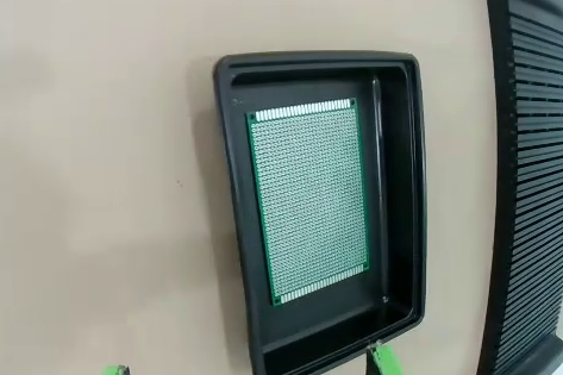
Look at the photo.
The estimate for the length of the board is 11.4 centimeters.
